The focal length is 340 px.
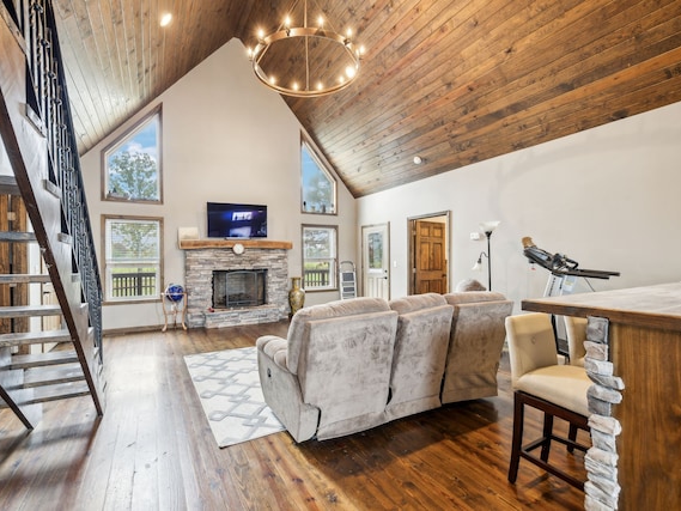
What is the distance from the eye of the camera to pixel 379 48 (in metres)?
4.79

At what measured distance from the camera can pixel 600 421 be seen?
1.38 meters

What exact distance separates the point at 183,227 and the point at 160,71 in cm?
265

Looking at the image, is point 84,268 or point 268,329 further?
point 268,329

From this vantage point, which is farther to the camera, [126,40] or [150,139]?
[150,139]

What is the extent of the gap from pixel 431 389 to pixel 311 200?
5825 mm

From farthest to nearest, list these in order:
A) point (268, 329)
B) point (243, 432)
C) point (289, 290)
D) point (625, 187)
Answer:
1. point (289, 290)
2. point (268, 329)
3. point (625, 187)
4. point (243, 432)

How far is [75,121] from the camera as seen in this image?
439 cm

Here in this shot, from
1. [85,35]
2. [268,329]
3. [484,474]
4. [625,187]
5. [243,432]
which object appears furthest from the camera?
[268,329]

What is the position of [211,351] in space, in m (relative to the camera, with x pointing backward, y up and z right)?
(-4.69, -1.36, -1.85)

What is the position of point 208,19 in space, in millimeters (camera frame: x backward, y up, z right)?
(-5022, 3593, -2014)

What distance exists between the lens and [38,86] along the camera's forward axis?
5.26 feet

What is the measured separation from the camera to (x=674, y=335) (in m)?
1.25

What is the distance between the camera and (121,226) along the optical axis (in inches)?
232

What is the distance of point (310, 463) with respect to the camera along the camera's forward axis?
2177 mm

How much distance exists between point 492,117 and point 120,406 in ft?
18.0

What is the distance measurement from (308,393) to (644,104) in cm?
448

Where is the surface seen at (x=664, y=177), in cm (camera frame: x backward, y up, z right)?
(-363, 80, 334)

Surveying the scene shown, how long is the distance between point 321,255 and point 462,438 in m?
5.90

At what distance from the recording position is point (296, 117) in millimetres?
7551

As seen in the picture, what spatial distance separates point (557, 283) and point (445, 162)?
277cm

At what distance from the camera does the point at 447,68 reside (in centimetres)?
446
